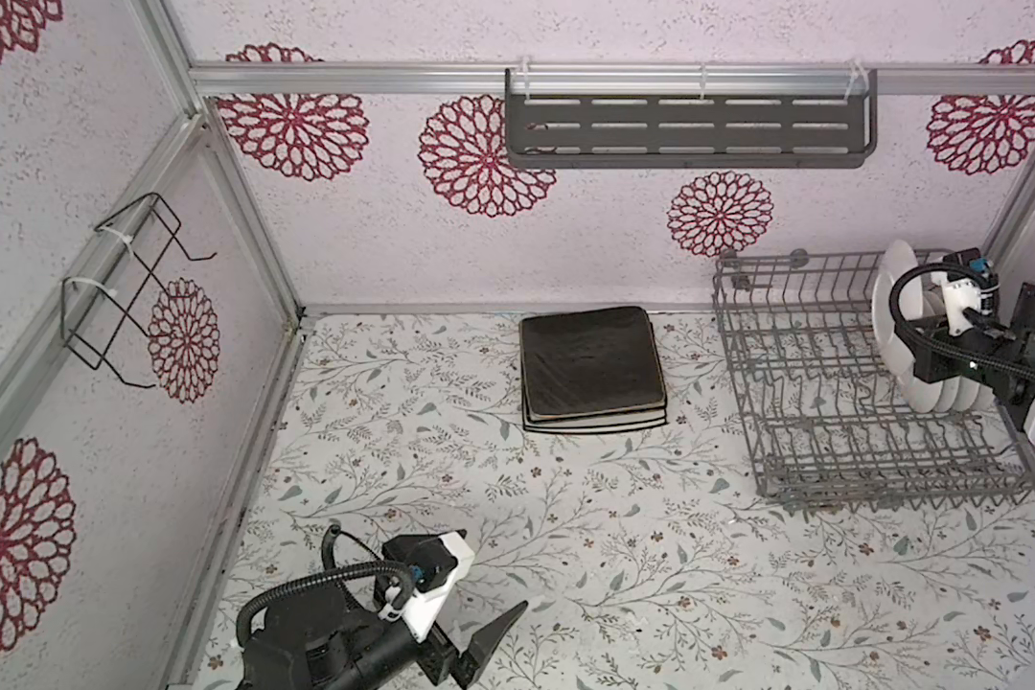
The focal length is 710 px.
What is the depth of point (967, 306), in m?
0.79
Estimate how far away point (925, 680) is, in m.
0.85
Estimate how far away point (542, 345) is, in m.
1.12
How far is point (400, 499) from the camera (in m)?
1.00
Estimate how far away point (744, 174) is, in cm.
109.6
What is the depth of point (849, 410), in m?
1.10
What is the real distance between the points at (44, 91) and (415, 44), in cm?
40.8
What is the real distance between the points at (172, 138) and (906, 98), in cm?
98.3
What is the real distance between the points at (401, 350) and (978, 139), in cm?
94.5
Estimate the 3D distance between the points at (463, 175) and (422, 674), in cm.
69.8
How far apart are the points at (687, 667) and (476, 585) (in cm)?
28.4
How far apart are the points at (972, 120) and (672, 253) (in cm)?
47.8
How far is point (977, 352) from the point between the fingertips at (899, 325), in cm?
14.2
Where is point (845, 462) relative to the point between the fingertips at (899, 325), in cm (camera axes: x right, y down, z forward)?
-2.1, 19.0, 13.7
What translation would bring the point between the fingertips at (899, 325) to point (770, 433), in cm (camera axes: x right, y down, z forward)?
-12.3, 15.1, 16.6
